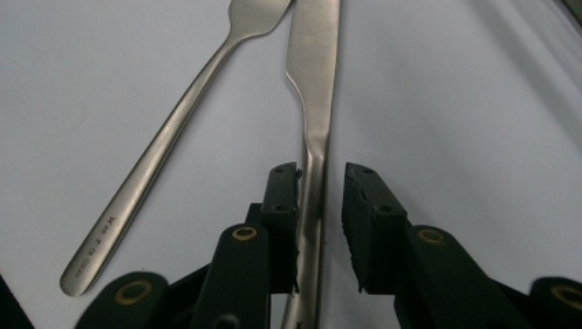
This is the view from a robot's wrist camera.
1. From the camera, how far is the spot located at 170,137? (in cm) Format: JSON
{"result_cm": 13.0}
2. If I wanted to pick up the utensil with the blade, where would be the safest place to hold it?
By the handle
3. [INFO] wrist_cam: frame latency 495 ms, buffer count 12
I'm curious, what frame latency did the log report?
495 ms
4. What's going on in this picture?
The black jaws of a gripper are positioned on either side of a metal table knife's handle, with another metal utensil lying to the left on a pale surface.
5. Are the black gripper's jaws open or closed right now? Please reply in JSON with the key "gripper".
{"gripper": "open"}
